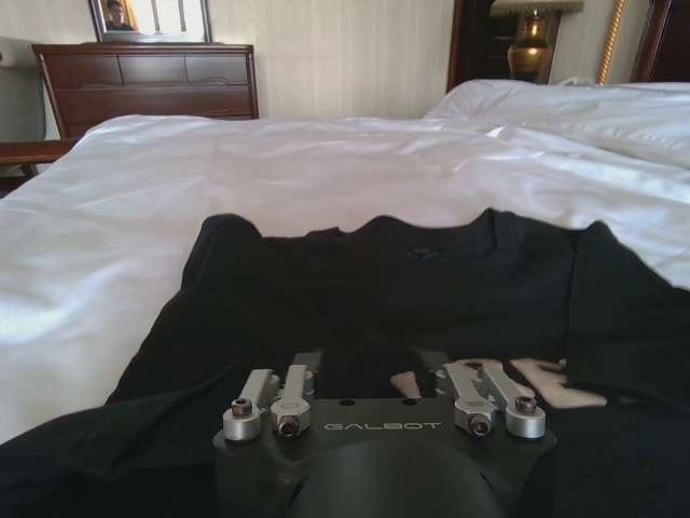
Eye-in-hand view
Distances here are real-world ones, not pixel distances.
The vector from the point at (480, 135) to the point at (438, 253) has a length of sixty-seven centimetres.
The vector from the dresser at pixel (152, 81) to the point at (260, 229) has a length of two hundred fifty-one centimetres.
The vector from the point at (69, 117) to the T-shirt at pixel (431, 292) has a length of two hundred eighty-one centimetres.
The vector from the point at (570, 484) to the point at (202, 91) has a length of two hundred eighty-one centimetres.
